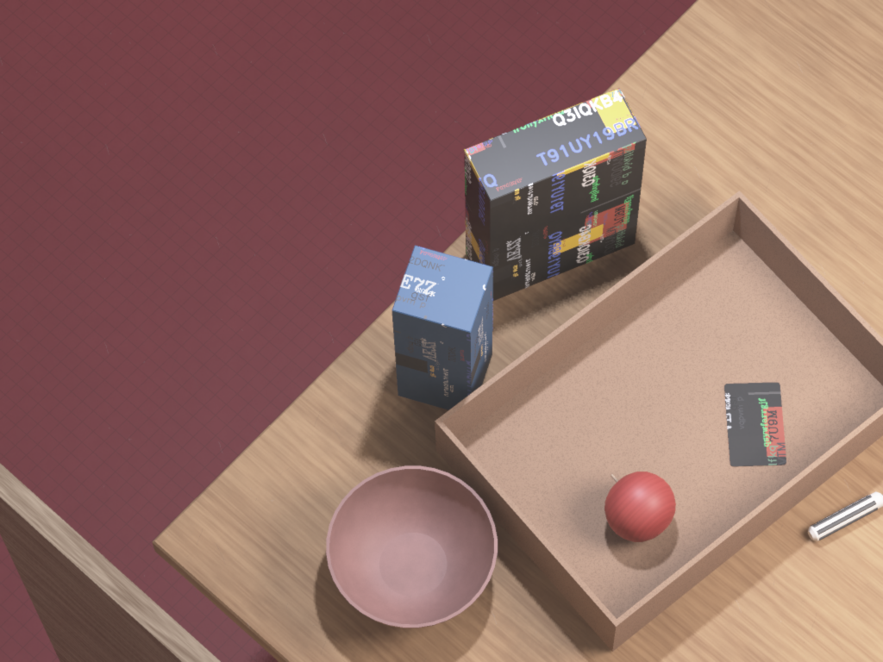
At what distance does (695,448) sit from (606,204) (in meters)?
0.249

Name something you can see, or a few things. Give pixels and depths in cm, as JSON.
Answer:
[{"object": "box", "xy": [554, 192], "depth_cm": 254.6}, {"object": "bowl", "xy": [411, 546], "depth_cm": 259.8}]

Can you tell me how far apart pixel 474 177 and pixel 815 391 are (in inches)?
15.98

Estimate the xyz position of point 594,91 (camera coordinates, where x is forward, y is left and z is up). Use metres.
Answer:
(3.511, -0.195, 0.305)

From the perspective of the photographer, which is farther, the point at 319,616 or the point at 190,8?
the point at 190,8

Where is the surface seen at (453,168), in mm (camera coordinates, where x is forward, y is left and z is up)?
(3469, -15, 205)

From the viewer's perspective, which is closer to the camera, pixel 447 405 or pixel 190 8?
pixel 447 405

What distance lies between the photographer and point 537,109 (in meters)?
3.502

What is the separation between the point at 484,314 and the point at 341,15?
43.85 inches

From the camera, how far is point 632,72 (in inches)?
110.59

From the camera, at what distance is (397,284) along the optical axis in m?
3.404

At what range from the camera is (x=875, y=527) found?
2603mm

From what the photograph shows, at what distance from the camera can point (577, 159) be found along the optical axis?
252.0 cm

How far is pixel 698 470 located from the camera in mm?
2627

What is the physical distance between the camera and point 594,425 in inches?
104.22

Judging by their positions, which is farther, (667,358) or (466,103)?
(466,103)

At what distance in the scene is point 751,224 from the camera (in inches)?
105.58

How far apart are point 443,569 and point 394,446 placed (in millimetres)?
134
